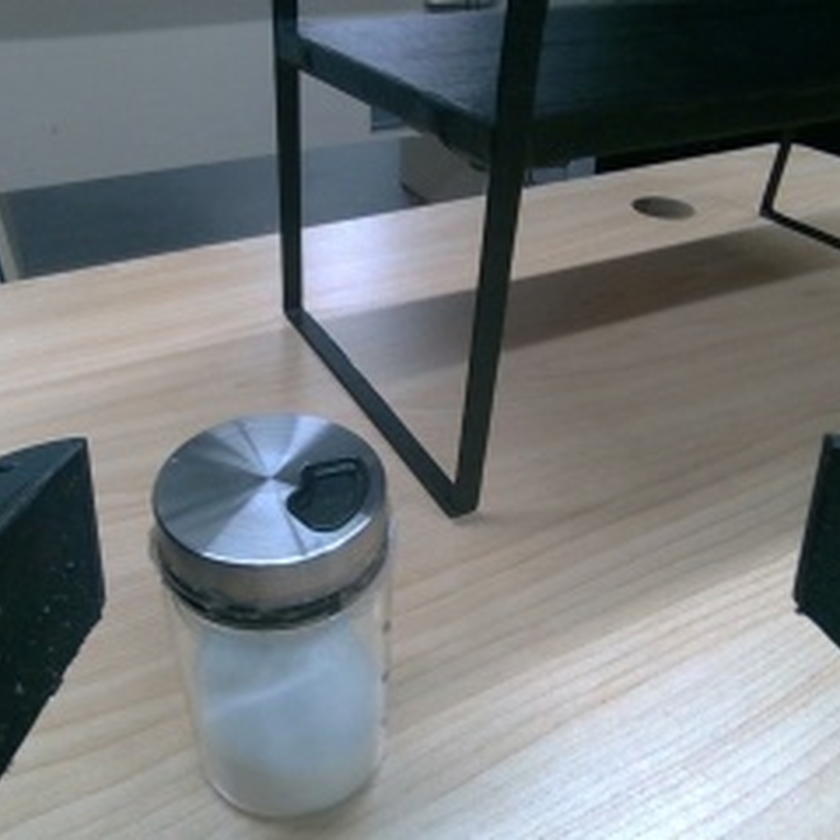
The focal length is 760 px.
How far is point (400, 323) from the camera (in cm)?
53.6
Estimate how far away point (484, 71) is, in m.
0.35
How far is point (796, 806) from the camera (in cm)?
25.6
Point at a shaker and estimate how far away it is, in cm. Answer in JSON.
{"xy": [271, 631], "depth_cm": 20.8}
